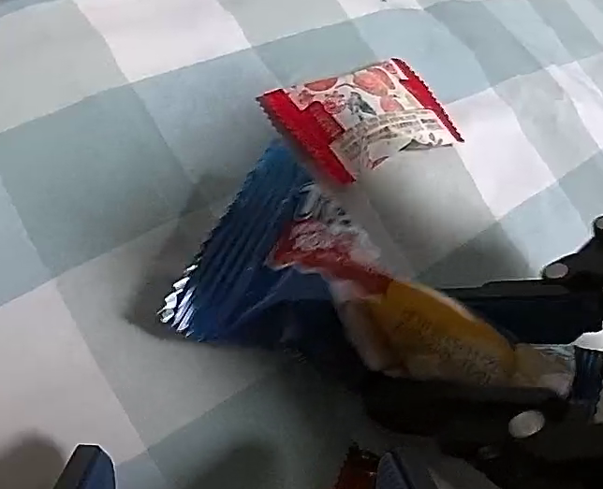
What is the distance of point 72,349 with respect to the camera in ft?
0.479

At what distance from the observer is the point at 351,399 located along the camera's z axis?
0.558ft

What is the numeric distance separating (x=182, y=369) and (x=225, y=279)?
3.1cm

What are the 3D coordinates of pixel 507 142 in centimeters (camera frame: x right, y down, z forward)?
(9.5, -4.8, 25.2)

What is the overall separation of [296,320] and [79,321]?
0.060m

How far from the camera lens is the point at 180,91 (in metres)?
0.196

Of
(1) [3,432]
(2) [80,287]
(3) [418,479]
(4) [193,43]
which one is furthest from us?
(4) [193,43]

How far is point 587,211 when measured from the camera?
0.257 m

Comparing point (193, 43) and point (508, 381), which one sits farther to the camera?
point (193, 43)

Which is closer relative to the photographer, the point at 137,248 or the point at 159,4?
the point at 137,248

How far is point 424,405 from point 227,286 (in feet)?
0.194

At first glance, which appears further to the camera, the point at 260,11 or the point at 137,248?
the point at 260,11

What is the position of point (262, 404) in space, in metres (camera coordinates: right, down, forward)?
(-0.011, 0.045, 0.159)

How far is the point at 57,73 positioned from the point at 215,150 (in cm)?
6.2

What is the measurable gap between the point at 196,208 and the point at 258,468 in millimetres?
81

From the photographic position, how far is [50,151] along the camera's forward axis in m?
0.168

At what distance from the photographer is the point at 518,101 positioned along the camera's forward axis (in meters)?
0.271

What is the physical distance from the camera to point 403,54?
250 millimetres

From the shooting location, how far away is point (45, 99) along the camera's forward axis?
176 mm

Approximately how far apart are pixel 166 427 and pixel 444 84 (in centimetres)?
19.0

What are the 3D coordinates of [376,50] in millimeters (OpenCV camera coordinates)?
(34, -85, 245)

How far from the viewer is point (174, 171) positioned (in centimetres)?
18.1

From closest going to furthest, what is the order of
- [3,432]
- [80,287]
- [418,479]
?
[418,479] → [3,432] → [80,287]
